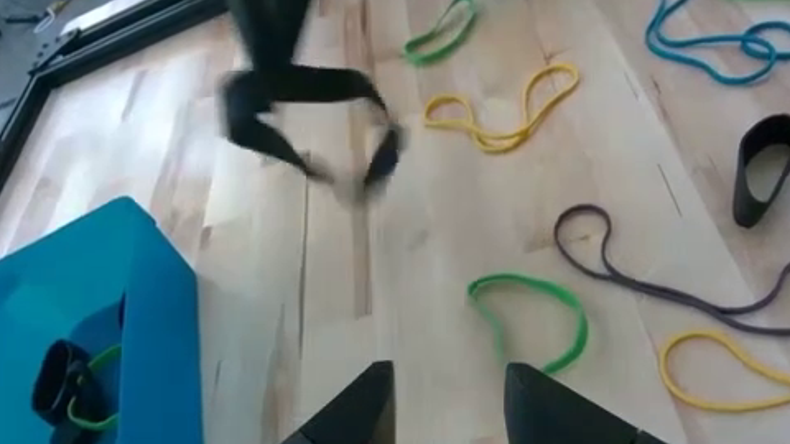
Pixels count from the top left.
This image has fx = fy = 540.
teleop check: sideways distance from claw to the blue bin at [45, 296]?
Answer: Something like 25.6 centimeters to the left.
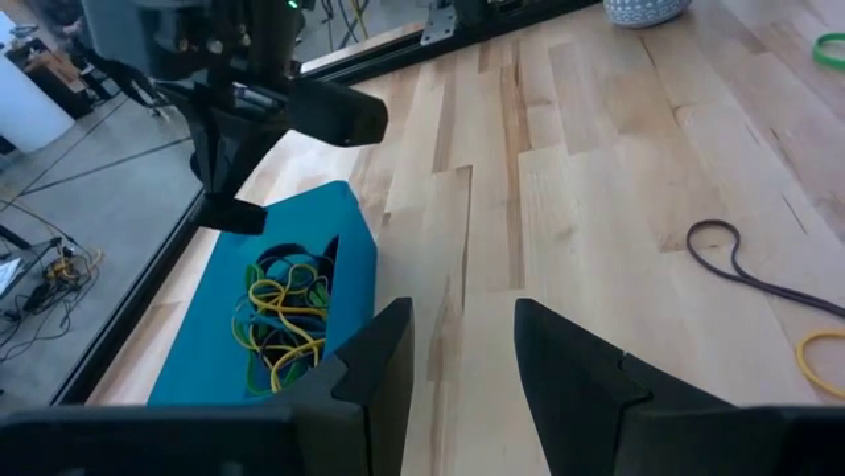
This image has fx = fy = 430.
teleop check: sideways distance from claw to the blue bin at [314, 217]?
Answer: Something like 10.7 centimeters to the left.
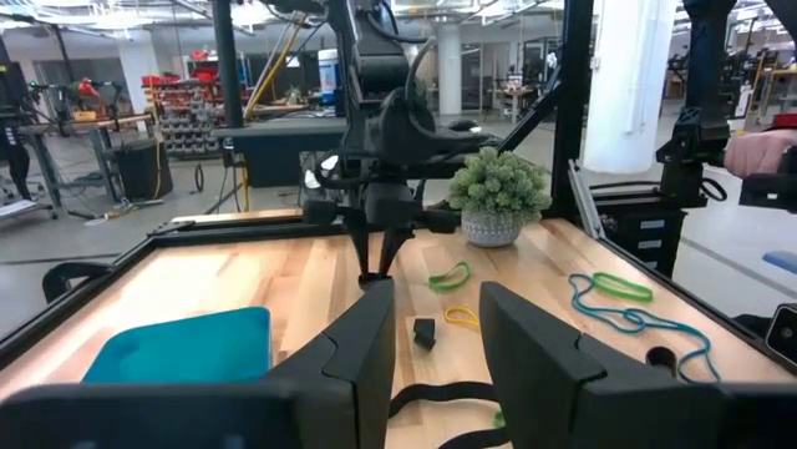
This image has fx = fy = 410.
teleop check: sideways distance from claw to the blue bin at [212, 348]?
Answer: Something like 17.9 centimeters to the left.
